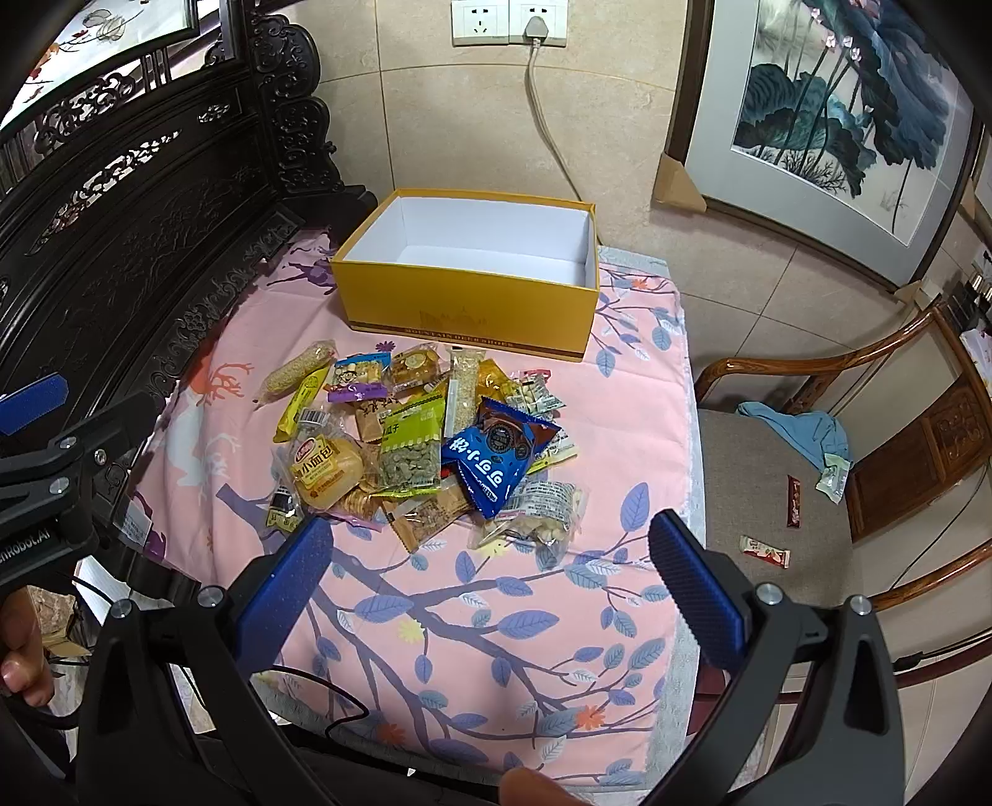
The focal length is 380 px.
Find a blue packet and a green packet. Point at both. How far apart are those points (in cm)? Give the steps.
Blue packet: pixel (494, 451), depth ≈ 36.6 cm
Green packet: pixel (408, 469), depth ≈ 34.6 cm
Offset across the image ≈ 8.2 cm
Depth offset = 36.6 - 34.6 = 2.0 cm
Straight-line distance = √(offset across the image² + depth offset²) = √(8.2² + 2.0²) = 8.4 cm
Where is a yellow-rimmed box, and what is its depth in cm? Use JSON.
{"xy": [446, 270], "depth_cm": 39.7}
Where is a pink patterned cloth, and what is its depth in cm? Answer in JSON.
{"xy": [497, 656], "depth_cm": 28.9}
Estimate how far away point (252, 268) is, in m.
0.515
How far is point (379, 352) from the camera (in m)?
0.491
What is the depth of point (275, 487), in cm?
37.8
